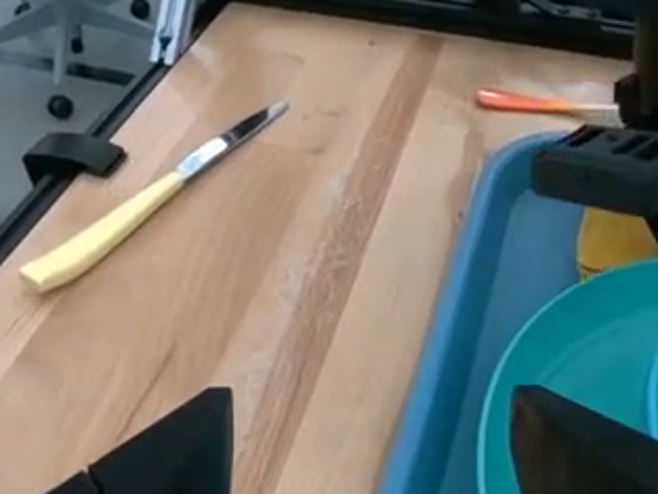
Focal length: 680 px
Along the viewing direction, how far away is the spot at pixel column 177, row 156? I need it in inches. 16.8 inches
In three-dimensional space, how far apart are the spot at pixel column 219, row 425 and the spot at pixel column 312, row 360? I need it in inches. 9.0 inches
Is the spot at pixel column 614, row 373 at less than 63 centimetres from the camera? Yep
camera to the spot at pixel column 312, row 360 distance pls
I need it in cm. 31.8 centimetres
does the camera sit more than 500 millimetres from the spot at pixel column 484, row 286 Nope
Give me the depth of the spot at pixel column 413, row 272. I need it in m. 0.360 metres
